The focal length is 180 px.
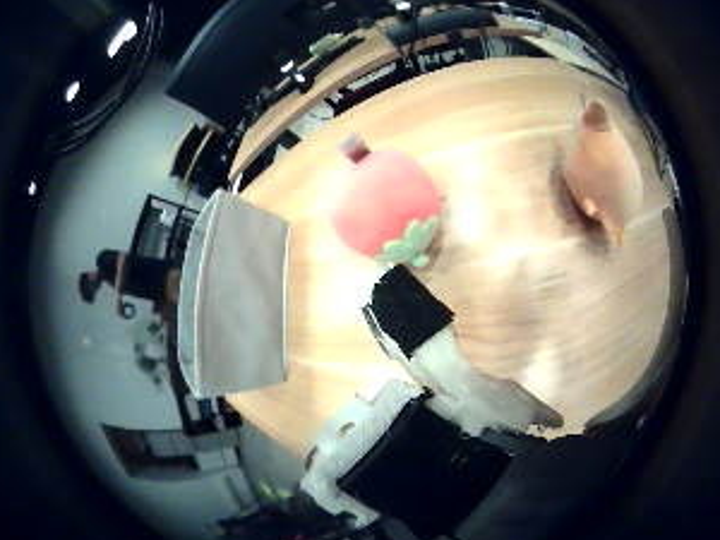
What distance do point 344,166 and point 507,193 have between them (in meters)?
0.274

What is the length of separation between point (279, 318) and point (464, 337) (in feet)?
0.943

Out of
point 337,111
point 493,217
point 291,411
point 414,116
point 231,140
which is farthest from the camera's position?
point 231,140

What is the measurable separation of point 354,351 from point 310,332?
0.085 metres

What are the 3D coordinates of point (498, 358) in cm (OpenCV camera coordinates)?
(14.3, 9.3, 14.8)

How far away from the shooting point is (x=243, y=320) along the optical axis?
243 millimetres

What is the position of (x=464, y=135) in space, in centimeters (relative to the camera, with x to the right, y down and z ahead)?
(15.4, -19.3, 20.0)

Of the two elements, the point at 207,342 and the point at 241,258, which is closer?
the point at 207,342

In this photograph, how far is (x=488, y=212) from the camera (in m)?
0.177

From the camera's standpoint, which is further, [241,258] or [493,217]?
[241,258]

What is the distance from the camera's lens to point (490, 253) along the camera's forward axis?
0.561 ft

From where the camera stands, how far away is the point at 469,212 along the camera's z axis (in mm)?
189

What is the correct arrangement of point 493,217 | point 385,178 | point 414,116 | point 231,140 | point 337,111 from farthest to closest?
point 231,140 > point 337,111 > point 414,116 > point 493,217 > point 385,178

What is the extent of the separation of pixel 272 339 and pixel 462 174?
382 millimetres

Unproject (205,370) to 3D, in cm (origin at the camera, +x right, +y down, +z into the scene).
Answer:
(-20.5, 13.9, 17.2)

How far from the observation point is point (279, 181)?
0.442 metres

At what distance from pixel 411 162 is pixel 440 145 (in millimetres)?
116

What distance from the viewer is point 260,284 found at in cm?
28.2

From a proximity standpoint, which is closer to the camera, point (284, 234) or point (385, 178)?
point (385, 178)

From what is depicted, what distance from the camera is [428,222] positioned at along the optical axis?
16.1 centimetres

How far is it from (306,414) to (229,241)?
31.8 centimetres

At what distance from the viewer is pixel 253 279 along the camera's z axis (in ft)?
0.887

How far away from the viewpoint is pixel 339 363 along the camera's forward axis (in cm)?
24.4
